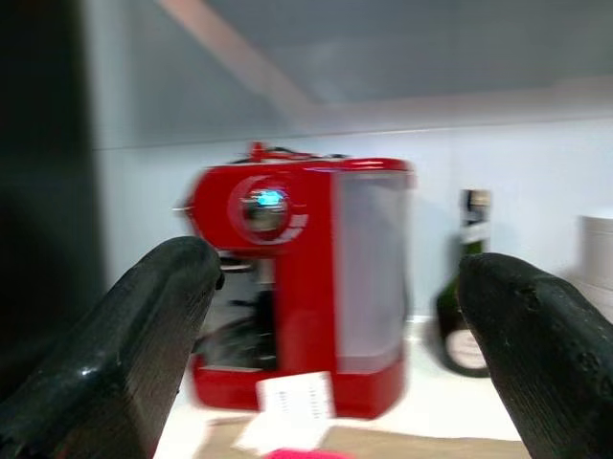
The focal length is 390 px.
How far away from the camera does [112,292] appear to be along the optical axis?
0.069 metres

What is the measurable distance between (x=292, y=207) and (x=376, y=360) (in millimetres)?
181

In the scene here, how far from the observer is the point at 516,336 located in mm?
75

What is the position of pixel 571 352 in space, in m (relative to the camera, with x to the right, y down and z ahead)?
(0.042, 0.020, 0.061)

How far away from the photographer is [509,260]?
8.6 cm

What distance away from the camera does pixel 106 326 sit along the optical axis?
61 millimetres

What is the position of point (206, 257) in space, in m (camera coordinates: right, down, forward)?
(-0.023, 0.007, 0.092)

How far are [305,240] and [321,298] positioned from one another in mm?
60

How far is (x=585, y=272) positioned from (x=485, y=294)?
1.291 ft

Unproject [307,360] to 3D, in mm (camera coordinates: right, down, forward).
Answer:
(4, 135, 390)

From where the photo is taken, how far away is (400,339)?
44.7cm

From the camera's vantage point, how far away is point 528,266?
0.081 metres

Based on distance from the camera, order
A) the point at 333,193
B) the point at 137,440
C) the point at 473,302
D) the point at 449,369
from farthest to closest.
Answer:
the point at 449,369
the point at 333,193
the point at 473,302
the point at 137,440

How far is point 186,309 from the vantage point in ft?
0.263

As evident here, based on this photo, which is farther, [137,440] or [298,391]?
[298,391]

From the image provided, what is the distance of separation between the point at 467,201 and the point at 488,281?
42.6cm

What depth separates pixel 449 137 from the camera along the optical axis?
1.804 feet

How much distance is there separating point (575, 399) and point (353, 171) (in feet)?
1.074

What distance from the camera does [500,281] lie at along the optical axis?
3.20 inches

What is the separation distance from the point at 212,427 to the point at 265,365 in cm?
7.9

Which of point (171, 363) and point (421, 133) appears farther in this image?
point (421, 133)

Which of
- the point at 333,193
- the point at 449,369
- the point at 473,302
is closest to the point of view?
the point at 473,302

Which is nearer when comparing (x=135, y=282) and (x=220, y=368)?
(x=135, y=282)
